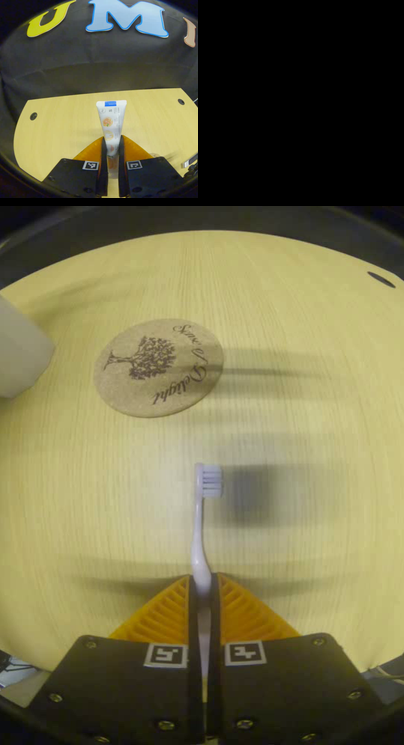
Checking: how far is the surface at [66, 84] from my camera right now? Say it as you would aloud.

forty-nine centimetres

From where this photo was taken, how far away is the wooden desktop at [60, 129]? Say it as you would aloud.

thirty-four centimetres

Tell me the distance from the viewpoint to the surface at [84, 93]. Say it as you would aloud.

fifty-four centimetres

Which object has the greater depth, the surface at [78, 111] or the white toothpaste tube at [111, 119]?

the surface at [78, 111]

